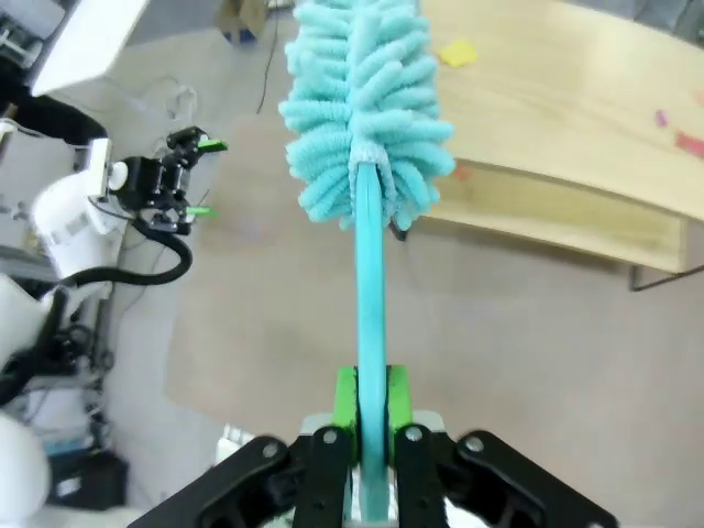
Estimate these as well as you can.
The distance from the camera to point (x=547, y=169) comes out to 26.6 cm.
The distance from the camera to the fluffy duster seen at (x=365, y=122) is 12.5 cm.
The distance from the camera to point (x=394, y=92) comes out to 13.1 cm.
